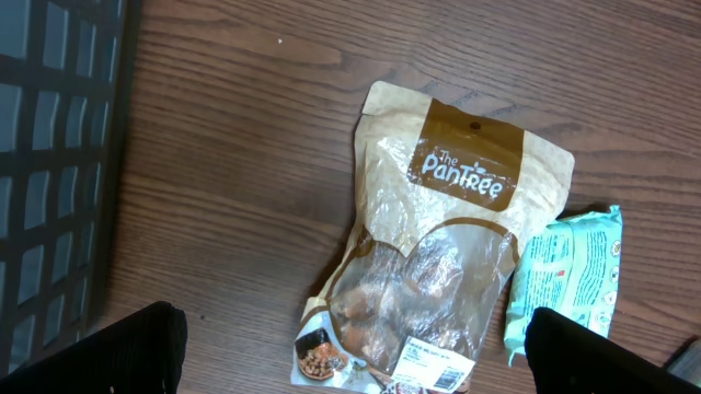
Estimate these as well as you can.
**Question:** Vertically, in the gripper's view, how far is the white label seen at (432,368) from the jaws' center line?
**Answer:** Down 14 cm.

**Question:** how far is the hand from the tan-and-brown snack pouch seen at (463,178) at the finger tips
**Answer:** 16 cm.

**Question:** What's the approach-axis offset to the white label seen at (432,368) from the fingertips?
**Answer:** 10 cm.

